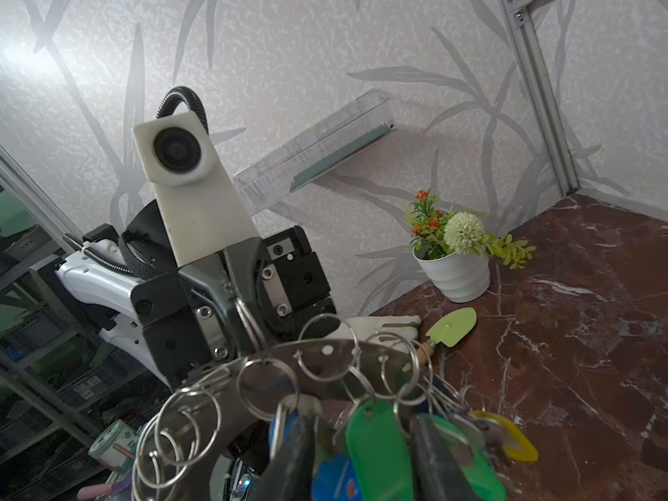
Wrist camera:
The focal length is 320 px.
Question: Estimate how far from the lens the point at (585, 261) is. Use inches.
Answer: 20.1

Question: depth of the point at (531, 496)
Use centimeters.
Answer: 32.3

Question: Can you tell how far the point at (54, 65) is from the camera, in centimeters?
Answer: 65.8

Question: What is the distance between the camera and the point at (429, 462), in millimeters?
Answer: 72

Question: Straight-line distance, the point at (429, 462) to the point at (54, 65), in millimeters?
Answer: 893

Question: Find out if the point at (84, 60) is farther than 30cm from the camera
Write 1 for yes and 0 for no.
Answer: 1

